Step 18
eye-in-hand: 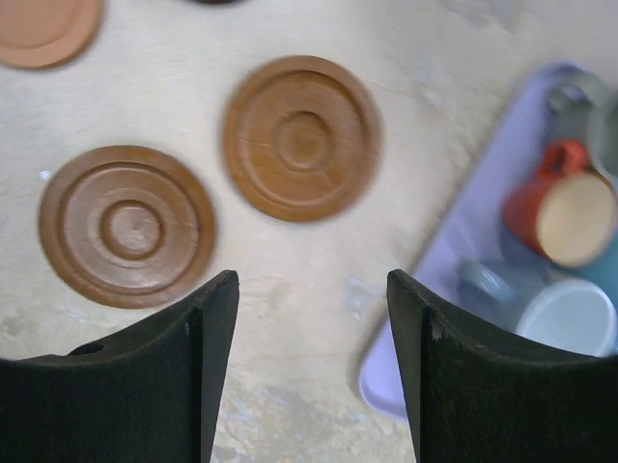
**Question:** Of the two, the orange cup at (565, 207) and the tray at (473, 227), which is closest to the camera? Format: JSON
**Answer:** {"answer": "orange cup"}

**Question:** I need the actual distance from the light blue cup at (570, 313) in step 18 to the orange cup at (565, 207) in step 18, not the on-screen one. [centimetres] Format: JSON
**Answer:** {"answer_cm": 7.1}

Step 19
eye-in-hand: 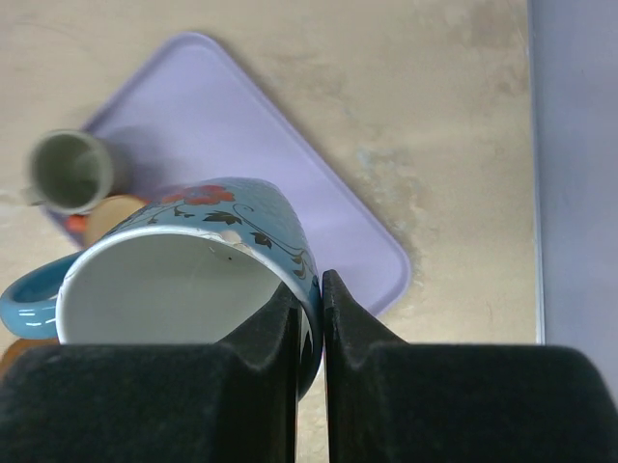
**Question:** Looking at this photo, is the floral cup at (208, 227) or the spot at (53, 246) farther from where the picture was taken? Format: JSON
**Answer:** {"answer": "spot at (53, 246)"}

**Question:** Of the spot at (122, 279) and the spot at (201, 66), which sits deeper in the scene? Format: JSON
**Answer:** {"answer": "spot at (201, 66)"}

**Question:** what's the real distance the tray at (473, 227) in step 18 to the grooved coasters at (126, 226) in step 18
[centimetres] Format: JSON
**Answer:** {"answer_cm": 25.5}

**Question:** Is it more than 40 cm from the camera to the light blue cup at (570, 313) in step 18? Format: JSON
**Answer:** {"answer": false}

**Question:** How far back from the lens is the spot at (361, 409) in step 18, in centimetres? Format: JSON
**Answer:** {"answer_cm": 32.3}

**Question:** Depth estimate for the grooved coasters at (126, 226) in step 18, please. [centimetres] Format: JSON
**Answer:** {"answer_cm": 25.0}

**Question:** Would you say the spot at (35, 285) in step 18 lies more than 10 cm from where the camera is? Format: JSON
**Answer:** {"answer": true}

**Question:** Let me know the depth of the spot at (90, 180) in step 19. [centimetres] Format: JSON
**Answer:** {"answer_cm": 34.3}

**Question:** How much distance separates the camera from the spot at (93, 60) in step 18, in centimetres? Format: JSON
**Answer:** {"answer_cm": 23.0}

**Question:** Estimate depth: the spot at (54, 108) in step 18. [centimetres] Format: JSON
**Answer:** {"answer_cm": 23.2}

